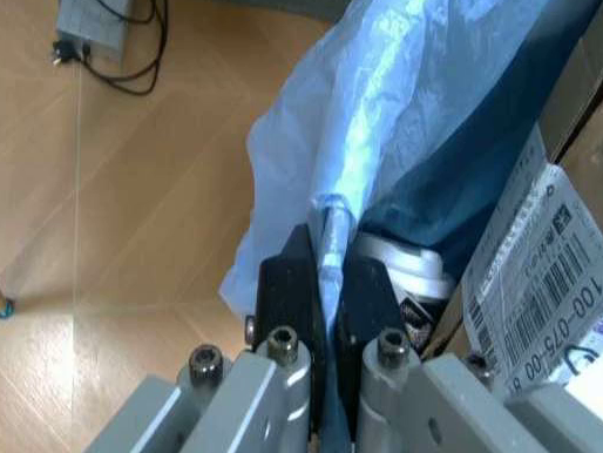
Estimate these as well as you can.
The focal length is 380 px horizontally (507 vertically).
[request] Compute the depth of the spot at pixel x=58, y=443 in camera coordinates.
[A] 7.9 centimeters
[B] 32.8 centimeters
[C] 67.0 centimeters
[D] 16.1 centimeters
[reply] C
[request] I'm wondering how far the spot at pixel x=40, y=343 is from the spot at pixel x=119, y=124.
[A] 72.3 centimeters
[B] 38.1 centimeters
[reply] B
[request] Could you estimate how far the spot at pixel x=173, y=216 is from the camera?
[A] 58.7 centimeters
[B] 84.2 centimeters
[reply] B
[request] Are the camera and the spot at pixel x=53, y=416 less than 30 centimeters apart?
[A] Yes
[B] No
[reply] B
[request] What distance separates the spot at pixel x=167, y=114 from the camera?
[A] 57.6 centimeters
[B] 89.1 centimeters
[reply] B
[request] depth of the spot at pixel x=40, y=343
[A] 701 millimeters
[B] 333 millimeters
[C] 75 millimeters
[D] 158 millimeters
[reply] A
